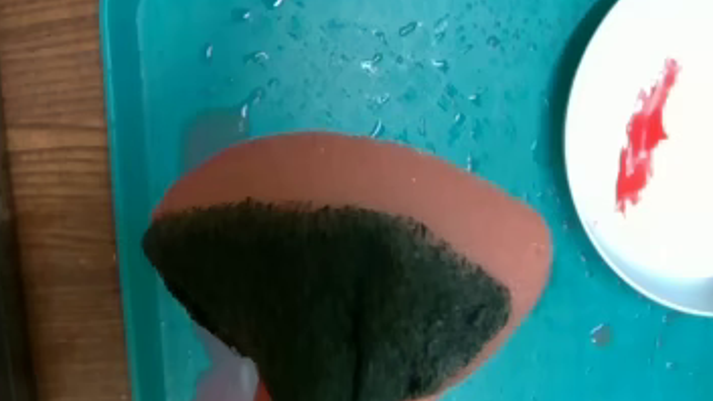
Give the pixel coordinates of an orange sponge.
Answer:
(347, 270)

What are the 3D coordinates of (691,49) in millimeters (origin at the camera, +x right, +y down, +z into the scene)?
(169, -76, 336)

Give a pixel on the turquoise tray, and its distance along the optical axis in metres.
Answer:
[347,27], 0.315 metres

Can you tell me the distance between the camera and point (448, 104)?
327 mm

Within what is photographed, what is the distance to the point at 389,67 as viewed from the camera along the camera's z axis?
1.052ft

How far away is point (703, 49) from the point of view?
13.27 inches

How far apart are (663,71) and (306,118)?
181 mm

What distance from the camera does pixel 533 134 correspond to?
1.102ft

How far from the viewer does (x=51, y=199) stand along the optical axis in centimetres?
31.0

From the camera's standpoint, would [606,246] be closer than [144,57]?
No

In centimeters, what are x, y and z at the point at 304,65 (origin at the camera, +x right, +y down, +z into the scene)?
(-2.5, -6.5, 31.5)

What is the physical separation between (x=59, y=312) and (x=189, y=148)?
104 mm

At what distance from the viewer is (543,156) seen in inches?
13.32

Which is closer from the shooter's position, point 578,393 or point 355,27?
point 355,27

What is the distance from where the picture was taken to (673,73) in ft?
1.105

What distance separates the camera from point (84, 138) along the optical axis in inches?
12.12

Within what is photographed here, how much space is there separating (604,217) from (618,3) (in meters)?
0.107

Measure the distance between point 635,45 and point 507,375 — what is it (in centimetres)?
18.2
